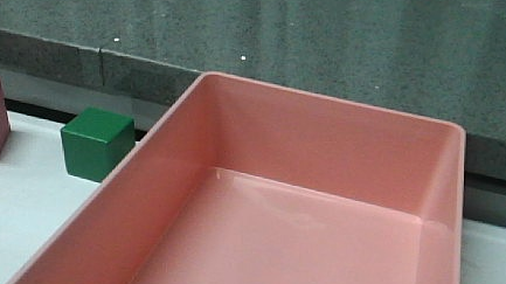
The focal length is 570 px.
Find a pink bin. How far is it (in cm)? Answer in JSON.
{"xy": [271, 205], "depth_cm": 54.5}
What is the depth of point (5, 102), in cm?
63.1
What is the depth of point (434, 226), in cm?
48.1
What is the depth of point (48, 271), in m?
0.338
